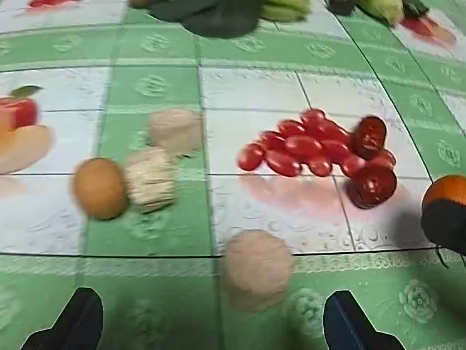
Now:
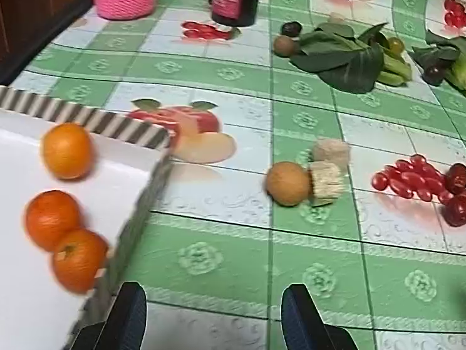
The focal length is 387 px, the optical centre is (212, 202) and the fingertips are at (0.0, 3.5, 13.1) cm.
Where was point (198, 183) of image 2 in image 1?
out of view
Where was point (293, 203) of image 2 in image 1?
[111, 213]
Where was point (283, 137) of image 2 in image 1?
[118, 115]
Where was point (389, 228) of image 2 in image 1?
[261, 228]
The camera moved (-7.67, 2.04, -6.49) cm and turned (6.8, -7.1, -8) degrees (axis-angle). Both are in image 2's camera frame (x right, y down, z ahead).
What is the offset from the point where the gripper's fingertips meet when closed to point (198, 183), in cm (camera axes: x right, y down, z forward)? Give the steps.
In image 1: out of view, so can't triangulate
Depth ≈ 25.1 cm
Right of the camera = (x − centre x) × depth / focal length = (198 − 212) × 25.1 / 387 = -0.9 cm
Down from the camera = (y − centre y) × depth / focal length = (183 − 202) × 25.1 / 387 = -1.2 cm
Offset = (right, down, depth) − fingertips = (-0.9, -1.2, 25.1) − (0.0, 3.5, 13.1) = (-0.9, -4.7, 12.0) cm
Between the fingers? no
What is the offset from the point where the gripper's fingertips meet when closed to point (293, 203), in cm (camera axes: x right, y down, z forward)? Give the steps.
In image 1: (111, 213)
Lens distortion: small
Corrected for the turn = (111, 213) rotated by (-6.8, 7.1, 8) degrees = (156, 248)
Parallax in x = 156 − 293 = -137 px
Pixels from centre = 156 − 212 = -56 px
Depth = (focal length × move right − pixels from centre × move ahead) / parallax = (387 × (-7.67) − (-56) × (-6.49)) / (-137) = (-2968.29 − 363.44) / (-137) = -3331.73 / (-137) = 24.3 cm
Right of the camera = (x − centre x) × depth / focal length = (293 − 212) × 24.3 / 387 = 5.1 cm
Down from the camera = (y − centre y) × depth / focal length = (203 − 202) × 24.3 / 387 = 0.1 cm
Offset = (right, down, depth) − fingertips = (5.1, 0.1, 24.3) − (0.0, 3.5, 13.1) = (5.1, -3.4, 11.2) cm
Between the fingers? no
